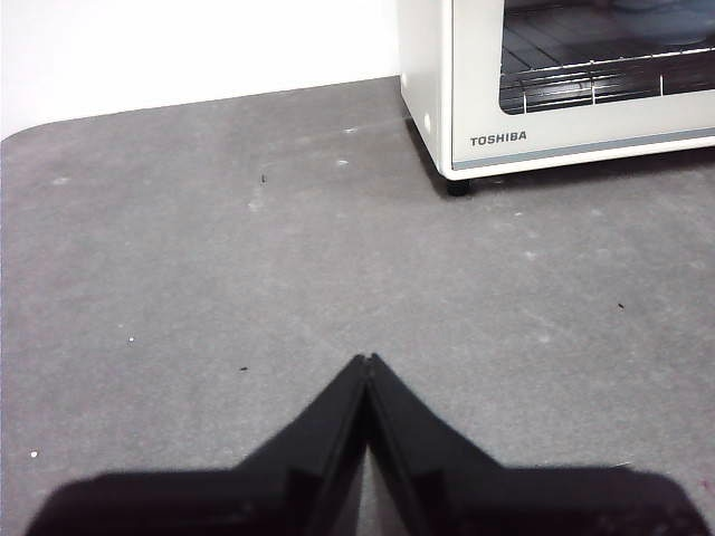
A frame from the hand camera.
Depth estimate for the spot at (570, 273), please. In centimeters, please. Digits only.
32.3
Can you tell me which is farther away, the spot at (53, 392) or the spot at (589, 199)?
spot at (589, 199)
I'd like the distance from the camera to the spot at (78, 144). In centimeters, please. Digits only.
59.9
Checking: how far is the spot at (542, 297) from my camera right now (centimeters)? Digits only.
30.6
Tell me the distance from the camera to the spot at (401, 200). In centimeters, please. Digits only.
42.0
What's the z-distance of the spot at (581, 152) from the camera (centimeters)? Digits only.
38.5
